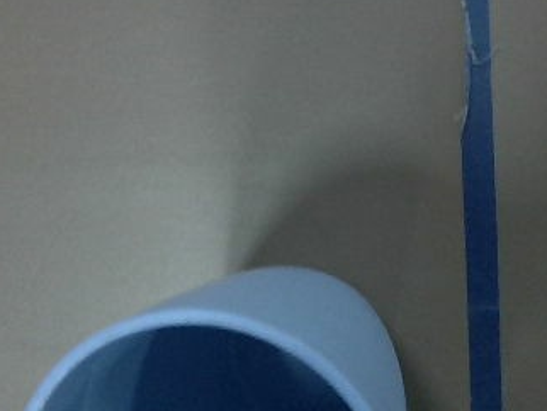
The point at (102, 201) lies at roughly 25.8 cm from the camera.
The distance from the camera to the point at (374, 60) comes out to 23.4 cm.
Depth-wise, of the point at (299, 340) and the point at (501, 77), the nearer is the point at (299, 340).
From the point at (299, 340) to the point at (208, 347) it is 8.7 cm.
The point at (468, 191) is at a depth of 23.2 cm.
